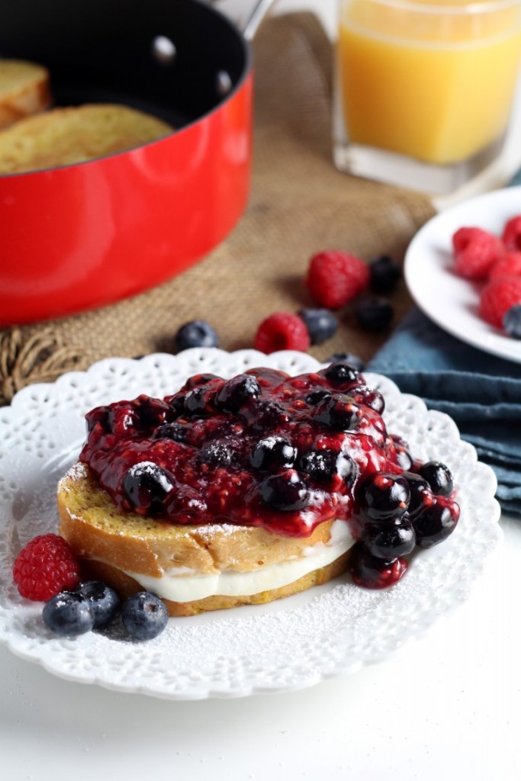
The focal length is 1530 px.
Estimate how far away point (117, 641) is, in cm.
45.9
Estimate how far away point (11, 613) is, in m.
0.461
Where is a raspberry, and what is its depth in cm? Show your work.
Location: (45, 567)
Opposite edges: (19, 590), (69, 547)
Size in pixels = √((69 − 19)² + (590 − 547)²) = 66 px
Actual size ≈ 2.0 cm
Distance from the camera = focal length × actual size / size in pixels = 1530 × 2.0 / 66 = 46.4 cm
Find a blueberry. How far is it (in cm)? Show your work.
Location: (147, 486)
Opposite edges: (142, 514), (150, 461)
Size in pixels = √((150 − 142)² + (514 − 461)²) = 54 px
Actual size ≈ 1.6 cm
Distance from the camera = focal length × actual size / size in pixels = 1530 × 1.6 / 54 = 45.3 cm
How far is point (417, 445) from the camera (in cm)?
53.3
